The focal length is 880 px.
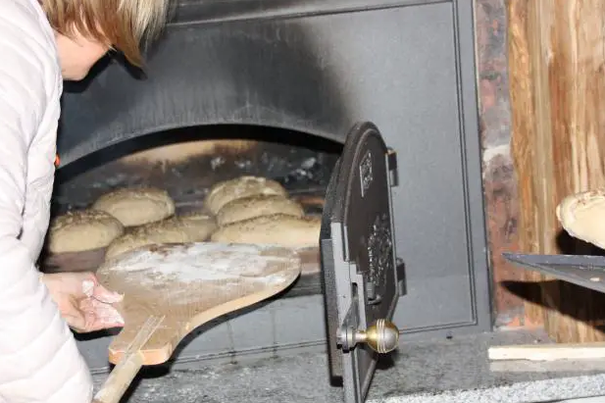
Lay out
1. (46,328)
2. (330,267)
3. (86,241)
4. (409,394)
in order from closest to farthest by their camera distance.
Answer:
(46,328)
(330,267)
(409,394)
(86,241)

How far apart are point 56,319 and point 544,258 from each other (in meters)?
0.80

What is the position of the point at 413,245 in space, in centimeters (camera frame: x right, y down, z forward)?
(26, 10, 204)

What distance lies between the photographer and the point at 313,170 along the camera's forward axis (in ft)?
8.70

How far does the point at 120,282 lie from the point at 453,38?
89cm

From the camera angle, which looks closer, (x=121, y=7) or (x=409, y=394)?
(x=121, y=7)

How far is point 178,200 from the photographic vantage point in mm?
2647

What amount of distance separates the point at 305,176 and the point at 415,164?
2.23 ft

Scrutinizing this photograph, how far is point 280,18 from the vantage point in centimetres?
193

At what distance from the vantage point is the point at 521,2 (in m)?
1.92

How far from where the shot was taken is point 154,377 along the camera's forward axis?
1.98 m

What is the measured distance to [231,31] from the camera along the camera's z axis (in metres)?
1.94

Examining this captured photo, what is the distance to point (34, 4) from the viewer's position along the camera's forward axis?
1218 mm

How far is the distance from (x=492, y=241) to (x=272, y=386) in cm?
61

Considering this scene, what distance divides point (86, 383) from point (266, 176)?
151cm

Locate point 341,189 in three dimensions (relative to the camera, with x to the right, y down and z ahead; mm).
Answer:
(64, -19, 1437)

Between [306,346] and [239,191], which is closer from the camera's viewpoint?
[306,346]

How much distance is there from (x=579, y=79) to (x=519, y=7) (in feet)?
0.71

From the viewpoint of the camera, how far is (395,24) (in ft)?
6.35

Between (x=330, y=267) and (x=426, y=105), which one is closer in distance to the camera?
(x=330, y=267)

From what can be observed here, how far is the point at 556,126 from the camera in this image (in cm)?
188

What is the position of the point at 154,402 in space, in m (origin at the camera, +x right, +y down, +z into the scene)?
(-0.32, 0.43, 1.89)

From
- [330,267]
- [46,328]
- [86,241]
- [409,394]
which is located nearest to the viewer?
[46,328]
